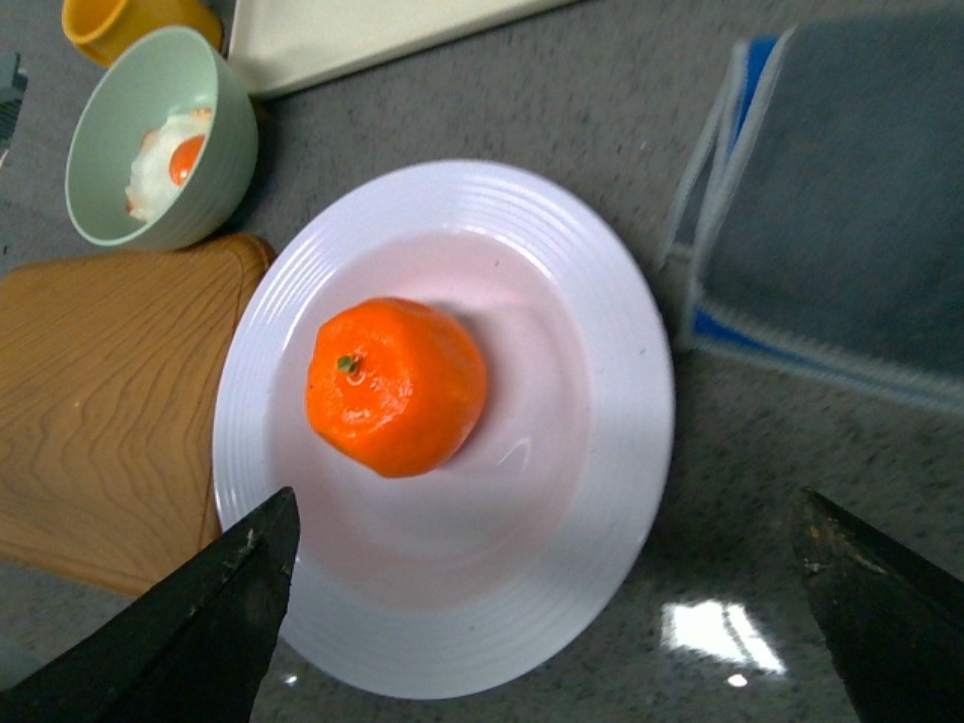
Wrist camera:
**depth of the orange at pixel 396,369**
22.1 cm

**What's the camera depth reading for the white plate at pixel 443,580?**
23.7 cm

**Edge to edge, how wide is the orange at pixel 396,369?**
7.2 cm

